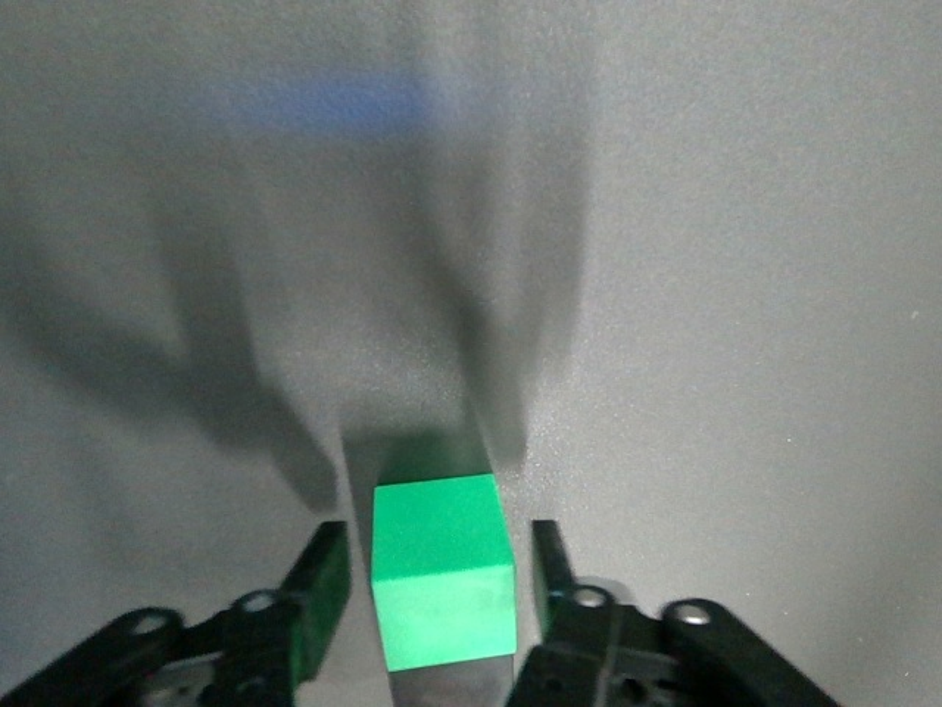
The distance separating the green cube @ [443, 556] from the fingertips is 0.037 metres.
